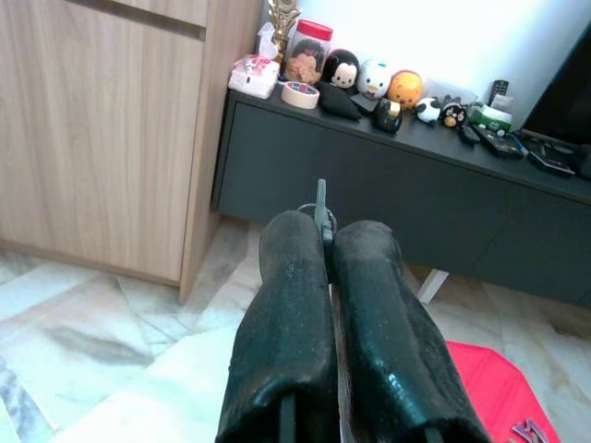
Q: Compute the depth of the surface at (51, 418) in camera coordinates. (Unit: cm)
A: approx. 74.3 cm
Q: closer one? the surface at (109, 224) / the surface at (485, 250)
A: the surface at (109, 224)
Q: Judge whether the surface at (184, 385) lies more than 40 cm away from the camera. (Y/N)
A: Y
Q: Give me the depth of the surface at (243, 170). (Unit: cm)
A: approx. 95.9 cm
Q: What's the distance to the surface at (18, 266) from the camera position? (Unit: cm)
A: approx. 98.8 cm
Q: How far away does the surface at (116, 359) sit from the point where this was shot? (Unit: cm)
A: approx. 86.5 cm
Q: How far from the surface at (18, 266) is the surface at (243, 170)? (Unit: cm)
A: approx. 65.0 cm
